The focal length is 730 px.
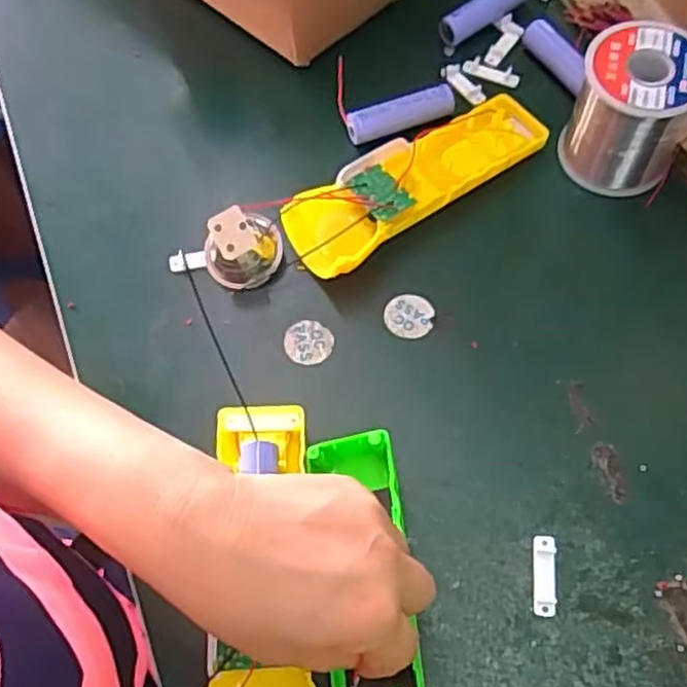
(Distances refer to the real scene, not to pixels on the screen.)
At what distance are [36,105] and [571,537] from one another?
42.9 centimetres

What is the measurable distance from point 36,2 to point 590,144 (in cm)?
40.2

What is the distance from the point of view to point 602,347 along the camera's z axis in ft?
1.262

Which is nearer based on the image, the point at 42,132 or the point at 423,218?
the point at 423,218

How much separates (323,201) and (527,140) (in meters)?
0.131

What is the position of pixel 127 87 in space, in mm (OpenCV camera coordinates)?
(-144, -169, 510)

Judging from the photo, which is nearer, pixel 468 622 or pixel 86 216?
pixel 468 622

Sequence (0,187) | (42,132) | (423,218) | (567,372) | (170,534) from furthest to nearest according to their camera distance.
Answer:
(0,187), (42,132), (423,218), (567,372), (170,534)

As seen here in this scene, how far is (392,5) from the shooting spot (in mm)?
516

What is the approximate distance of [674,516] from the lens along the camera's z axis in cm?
34.0

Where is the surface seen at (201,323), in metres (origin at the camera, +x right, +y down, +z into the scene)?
(-0.078, -0.010, 0.407)

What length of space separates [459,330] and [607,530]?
129mm

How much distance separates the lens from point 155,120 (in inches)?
19.50

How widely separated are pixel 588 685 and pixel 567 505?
0.083m

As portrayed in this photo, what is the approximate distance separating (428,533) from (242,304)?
0.166m

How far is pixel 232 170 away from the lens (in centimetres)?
47.2

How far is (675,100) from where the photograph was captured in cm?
38.6

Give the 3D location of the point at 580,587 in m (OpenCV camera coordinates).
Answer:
(0.110, 0.114, 0.326)

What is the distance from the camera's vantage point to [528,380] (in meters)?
0.379

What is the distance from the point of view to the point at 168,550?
0.789ft

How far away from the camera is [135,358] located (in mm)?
406

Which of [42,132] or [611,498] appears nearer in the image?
[611,498]

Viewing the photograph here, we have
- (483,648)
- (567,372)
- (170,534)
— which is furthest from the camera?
(567,372)
